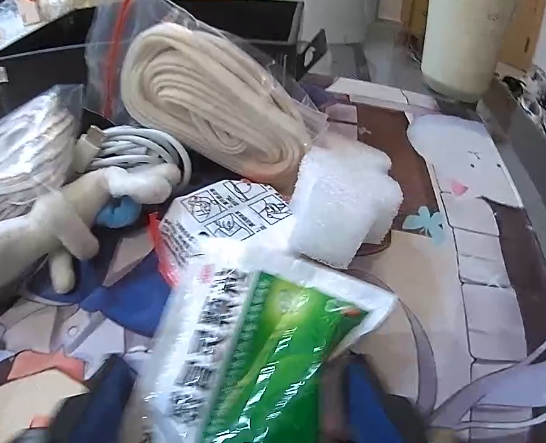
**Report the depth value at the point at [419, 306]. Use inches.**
5.8 inches from the camera.

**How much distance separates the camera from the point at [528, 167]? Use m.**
About 0.251 metres from the camera.

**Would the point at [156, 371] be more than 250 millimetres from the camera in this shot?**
No

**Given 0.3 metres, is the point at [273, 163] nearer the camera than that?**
Yes

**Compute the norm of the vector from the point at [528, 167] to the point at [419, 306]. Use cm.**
roughly 18.9 centimetres

